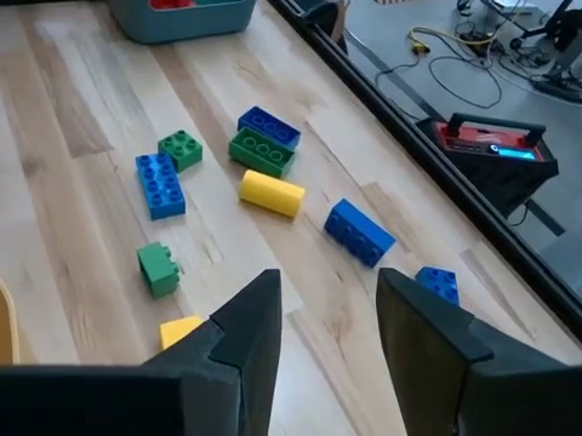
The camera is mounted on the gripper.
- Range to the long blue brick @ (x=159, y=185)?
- That's 36.2 cm.
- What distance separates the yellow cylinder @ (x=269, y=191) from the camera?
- About 37.9 cm from the camera.
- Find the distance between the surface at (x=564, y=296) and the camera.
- The camera is 39.0 cm from the surface at (x=564, y=296).
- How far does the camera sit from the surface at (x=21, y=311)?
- 29.3 cm from the camera.
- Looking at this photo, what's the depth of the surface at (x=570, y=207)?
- Somewhere near 196.6 cm.
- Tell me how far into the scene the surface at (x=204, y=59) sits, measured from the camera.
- That's 52.0 cm.
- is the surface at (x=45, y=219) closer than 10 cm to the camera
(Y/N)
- N
